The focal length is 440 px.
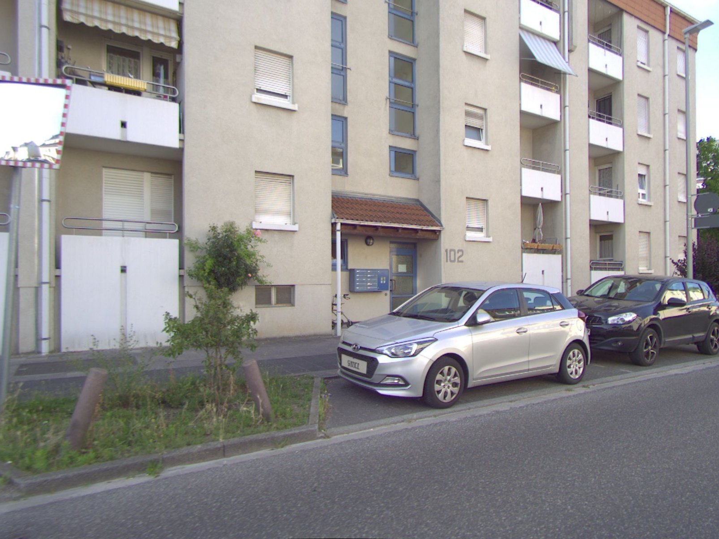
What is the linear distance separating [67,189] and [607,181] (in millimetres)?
19359

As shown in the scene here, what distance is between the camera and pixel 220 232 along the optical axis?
9274 mm

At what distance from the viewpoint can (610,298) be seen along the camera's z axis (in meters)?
8.68

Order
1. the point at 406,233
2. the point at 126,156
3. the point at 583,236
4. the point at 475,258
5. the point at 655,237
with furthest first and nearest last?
the point at 655,237 > the point at 583,236 > the point at 475,258 > the point at 406,233 > the point at 126,156

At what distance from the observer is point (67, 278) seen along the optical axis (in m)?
7.92

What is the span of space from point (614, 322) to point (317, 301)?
6.20 meters

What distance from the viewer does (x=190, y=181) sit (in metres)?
9.17

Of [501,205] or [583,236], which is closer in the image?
[501,205]

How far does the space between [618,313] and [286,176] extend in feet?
24.3

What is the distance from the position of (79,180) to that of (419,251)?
9053mm

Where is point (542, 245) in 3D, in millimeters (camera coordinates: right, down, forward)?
(6268, -777, 15483)

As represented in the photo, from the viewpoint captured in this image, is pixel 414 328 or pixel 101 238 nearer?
pixel 414 328

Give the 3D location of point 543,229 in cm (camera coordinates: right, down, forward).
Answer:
(676, -142, 1664)

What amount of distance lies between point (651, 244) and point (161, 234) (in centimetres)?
1973

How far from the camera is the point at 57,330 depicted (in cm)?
788

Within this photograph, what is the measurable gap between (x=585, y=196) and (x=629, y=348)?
1041 centimetres

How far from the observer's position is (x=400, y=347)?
17.8 feet

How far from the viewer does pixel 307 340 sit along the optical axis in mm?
9928

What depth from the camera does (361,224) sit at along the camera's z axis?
12164 mm

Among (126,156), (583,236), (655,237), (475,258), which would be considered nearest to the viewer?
(126,156)

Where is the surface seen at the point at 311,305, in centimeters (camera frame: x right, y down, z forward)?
(-118, 84, 1067)

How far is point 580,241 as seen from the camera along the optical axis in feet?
55.1

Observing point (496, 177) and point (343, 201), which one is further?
point (496, 177)
